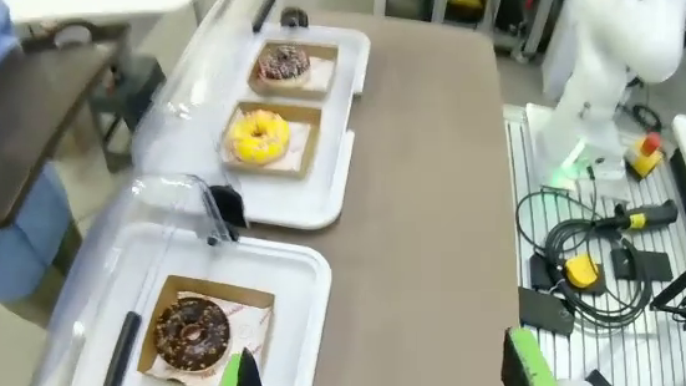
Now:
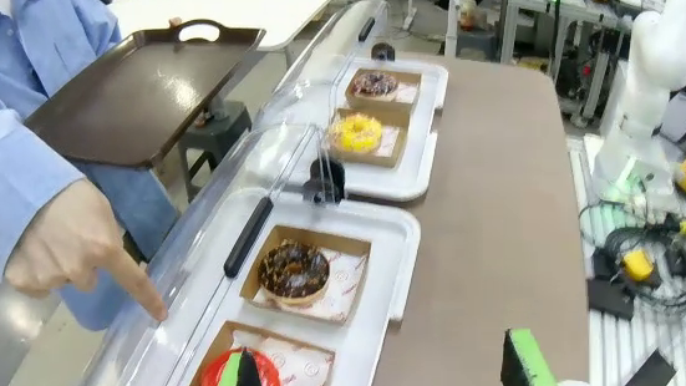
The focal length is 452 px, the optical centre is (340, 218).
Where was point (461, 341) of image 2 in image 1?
out of view
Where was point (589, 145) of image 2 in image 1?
[532, 117]
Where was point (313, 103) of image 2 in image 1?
[191, 141]
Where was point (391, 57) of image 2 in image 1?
[304, 24]
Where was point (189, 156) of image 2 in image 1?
[104, 119]
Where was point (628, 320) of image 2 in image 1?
[566, 336]
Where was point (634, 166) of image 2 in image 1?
[583, 149]
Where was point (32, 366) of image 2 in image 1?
out of view
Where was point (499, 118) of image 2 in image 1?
[430, 102]
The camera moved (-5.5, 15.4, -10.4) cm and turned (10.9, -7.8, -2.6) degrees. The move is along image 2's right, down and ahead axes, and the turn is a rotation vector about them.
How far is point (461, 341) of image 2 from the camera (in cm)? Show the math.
In image 1: out of view, so can't triangulate
Depth ≈ 52.8 cm
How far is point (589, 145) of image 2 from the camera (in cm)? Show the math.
In image 1: (532, 117)
Lens distortion: too large to triangulate
Depth ≈ 102.2 cm
